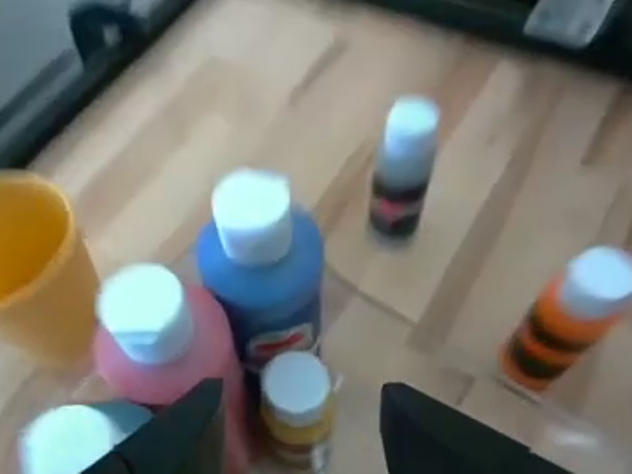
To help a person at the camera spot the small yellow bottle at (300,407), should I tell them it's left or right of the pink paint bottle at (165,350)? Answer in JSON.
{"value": "right"}

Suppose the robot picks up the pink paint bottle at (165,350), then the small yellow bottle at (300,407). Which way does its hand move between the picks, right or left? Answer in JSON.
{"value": "right"}

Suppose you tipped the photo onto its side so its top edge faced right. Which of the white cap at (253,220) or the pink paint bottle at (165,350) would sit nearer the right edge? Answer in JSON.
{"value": "the white cap"}

